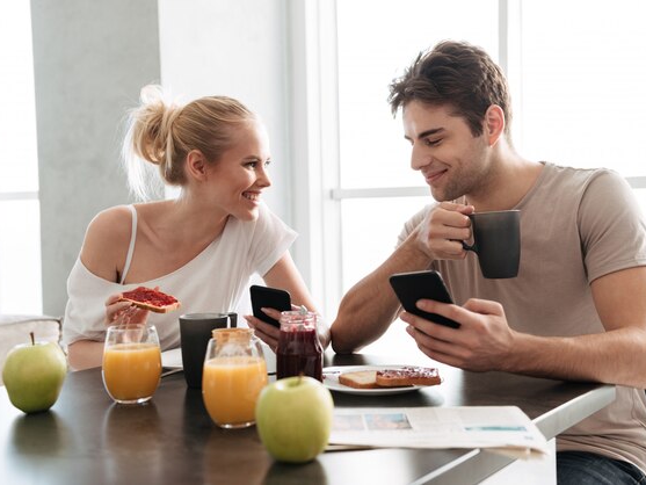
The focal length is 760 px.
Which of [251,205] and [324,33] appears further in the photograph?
[324,33]

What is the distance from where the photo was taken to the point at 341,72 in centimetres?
415

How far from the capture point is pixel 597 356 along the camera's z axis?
4.65ft

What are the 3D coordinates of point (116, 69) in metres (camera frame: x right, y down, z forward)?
(-0.96, -0.81, 3.58)

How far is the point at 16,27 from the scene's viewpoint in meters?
5.12

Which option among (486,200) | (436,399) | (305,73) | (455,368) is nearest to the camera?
(436,399)

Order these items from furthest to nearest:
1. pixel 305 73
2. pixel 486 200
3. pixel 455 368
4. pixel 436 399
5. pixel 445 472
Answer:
1. pixel 305 73
2. pixel 486 200
3. pixel 455 368
4. pixel 436 399
5. pixel 445 472

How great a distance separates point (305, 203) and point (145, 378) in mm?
2758

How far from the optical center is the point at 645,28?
3042mm

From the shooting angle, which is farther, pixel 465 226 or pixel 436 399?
pixel 465 226

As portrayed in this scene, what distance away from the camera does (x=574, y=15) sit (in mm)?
3229

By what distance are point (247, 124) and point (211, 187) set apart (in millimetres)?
224

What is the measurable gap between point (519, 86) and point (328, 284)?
4.82 ft

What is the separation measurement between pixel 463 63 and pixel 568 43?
1.51m

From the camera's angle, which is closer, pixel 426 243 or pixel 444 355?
pixel 444 355

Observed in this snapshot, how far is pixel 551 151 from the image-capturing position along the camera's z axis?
3325mm

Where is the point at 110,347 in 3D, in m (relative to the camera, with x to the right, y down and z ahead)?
(-0.37, 0.18, 1.34)

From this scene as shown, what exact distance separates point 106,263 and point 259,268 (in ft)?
1.54

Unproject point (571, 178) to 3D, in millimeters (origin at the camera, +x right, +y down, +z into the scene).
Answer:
(606, -157, 1859)

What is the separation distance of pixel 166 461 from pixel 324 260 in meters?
3.13

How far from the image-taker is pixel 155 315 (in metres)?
2.17

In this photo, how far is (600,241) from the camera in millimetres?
1687

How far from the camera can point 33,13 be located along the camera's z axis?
3861 millimetres
